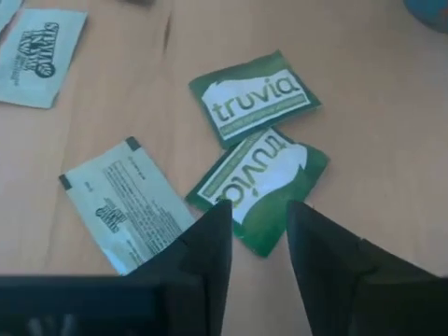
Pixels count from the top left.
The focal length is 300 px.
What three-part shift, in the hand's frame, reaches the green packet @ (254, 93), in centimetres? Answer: The fingertips will meet the green packet @ (254, 93) after a gripper-frame move of 0 cm to the left, 4 cm up and 5 cm forward.
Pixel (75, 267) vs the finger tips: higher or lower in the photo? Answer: In the photo, pixel (75, 267) appears lower than the finger tips.
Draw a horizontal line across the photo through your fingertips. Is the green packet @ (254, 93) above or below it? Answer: The green packet @ (254, 93) appears above the fingertips in the photo.
